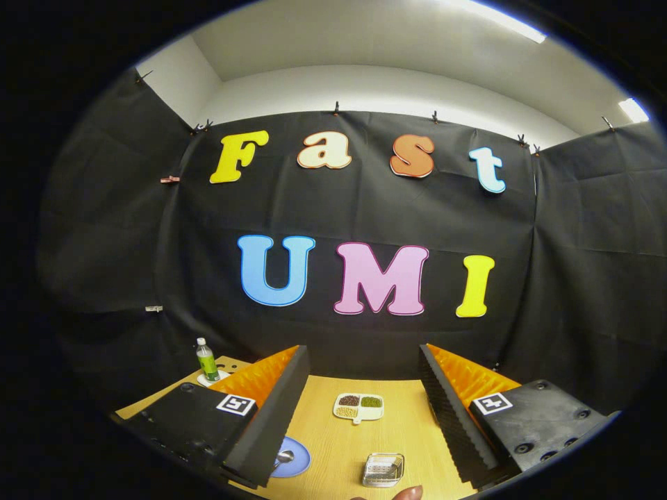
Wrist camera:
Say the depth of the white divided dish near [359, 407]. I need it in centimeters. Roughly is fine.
56
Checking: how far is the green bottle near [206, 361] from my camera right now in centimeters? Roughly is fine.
64
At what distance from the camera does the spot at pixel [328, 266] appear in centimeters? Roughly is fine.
85
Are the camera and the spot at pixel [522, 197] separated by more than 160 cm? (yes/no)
No.
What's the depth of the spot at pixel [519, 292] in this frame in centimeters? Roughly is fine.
73
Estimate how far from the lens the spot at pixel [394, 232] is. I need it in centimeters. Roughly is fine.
82
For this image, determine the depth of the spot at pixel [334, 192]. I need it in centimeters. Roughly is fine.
86
